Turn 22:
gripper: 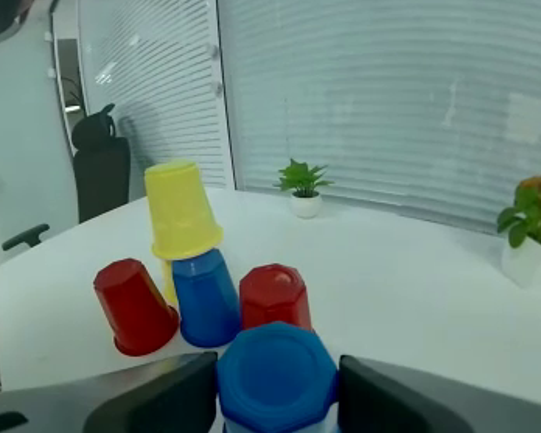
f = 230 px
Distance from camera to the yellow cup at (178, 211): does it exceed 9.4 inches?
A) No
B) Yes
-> A
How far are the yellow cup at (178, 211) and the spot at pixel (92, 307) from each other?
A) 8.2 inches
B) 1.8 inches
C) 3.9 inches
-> A
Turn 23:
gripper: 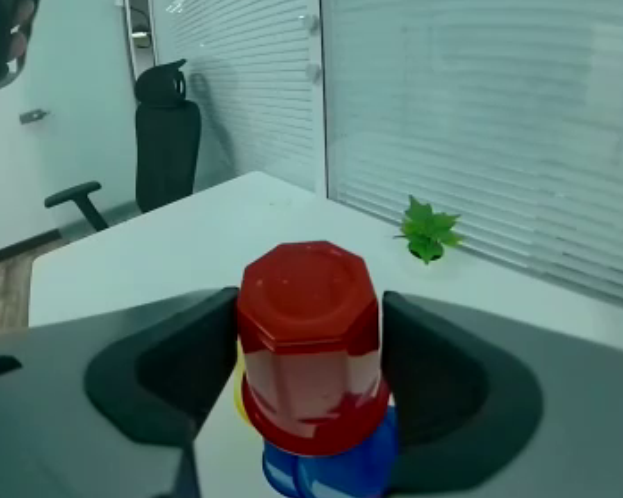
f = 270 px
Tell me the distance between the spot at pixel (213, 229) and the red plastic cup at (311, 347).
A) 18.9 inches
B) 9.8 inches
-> A
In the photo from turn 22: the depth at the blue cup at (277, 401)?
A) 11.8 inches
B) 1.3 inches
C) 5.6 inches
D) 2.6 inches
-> D
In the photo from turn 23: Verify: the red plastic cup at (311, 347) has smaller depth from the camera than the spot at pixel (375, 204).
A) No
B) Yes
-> B
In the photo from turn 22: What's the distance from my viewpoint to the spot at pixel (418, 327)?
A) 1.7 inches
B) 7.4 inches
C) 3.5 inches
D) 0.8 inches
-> B
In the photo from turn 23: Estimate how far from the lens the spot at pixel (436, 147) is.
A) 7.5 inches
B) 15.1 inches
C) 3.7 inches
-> B
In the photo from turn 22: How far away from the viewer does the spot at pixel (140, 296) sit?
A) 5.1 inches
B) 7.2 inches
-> B
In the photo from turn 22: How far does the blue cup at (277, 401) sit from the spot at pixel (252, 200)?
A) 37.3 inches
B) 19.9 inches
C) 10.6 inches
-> B
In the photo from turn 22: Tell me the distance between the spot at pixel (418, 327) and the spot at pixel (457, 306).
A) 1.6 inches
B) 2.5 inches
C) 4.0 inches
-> B
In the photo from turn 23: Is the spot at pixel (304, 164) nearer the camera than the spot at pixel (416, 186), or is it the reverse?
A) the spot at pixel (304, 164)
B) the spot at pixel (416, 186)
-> B
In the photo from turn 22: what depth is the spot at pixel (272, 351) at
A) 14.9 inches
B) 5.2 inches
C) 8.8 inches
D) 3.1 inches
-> D
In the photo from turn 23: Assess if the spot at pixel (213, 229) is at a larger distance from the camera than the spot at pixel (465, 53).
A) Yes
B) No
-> A
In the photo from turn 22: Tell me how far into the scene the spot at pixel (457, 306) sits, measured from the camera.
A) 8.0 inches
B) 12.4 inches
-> A
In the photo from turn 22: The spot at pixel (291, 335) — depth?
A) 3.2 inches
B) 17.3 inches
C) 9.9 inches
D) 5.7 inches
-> A
